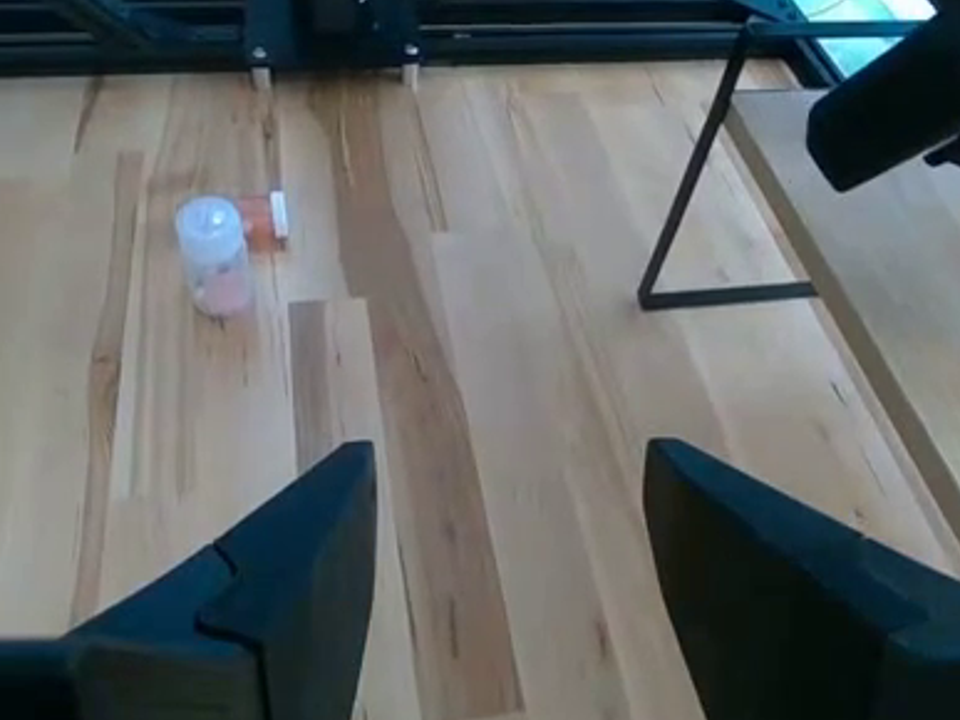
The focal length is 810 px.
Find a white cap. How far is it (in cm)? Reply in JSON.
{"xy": [209, 217], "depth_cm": 41.2}
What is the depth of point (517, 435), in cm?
41.5
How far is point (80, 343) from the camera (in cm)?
42.7
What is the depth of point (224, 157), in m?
0.53
